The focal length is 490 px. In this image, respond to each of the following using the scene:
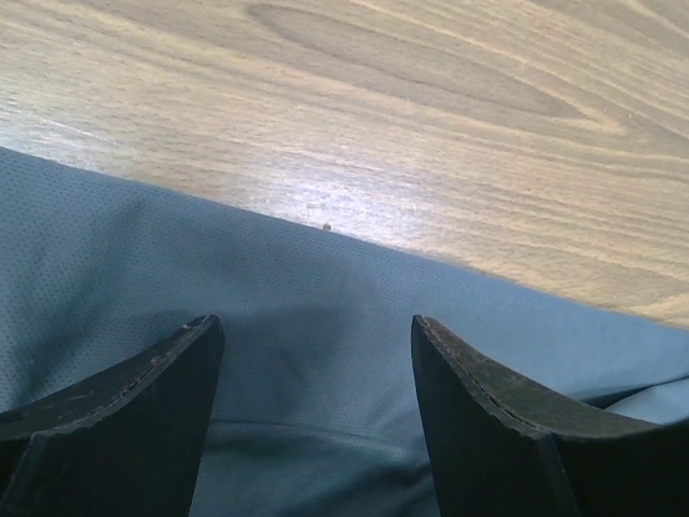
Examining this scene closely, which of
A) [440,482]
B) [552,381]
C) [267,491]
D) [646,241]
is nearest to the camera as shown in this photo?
[440,482]

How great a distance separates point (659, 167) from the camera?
0.827 ft

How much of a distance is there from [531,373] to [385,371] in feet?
0.25

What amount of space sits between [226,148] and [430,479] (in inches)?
5.90

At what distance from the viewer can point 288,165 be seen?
0.17 metres

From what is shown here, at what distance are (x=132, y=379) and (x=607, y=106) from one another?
236 millimetres

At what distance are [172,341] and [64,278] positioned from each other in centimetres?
4.1

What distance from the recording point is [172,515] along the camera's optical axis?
0.10m

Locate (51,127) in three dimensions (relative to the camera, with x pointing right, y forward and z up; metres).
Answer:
(-0.085, 0.139, 0.038)

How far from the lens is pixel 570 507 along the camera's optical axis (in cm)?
5.6

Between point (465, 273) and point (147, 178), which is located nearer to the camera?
point (147, 178)

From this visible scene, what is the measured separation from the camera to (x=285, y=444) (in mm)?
170

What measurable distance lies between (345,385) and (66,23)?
14.6cm

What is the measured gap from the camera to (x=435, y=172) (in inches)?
7.69

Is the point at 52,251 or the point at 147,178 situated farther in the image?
the point at 147,178

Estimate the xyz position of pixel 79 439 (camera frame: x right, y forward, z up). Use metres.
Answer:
(-0.038, 0.067, -0.026)

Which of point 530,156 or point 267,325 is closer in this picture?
point 267,325

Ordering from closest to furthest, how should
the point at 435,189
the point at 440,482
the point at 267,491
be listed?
1. the point at 440,482
2. the point at 267,491
3. the point at 435,189

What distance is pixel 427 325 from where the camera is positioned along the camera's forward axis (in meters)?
0.14

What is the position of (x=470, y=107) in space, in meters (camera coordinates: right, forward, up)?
(0.051, 0.200, 0.061)

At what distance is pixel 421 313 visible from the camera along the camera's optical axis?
0.635ft

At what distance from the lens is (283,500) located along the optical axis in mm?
171

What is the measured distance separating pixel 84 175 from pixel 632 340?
0.819ft
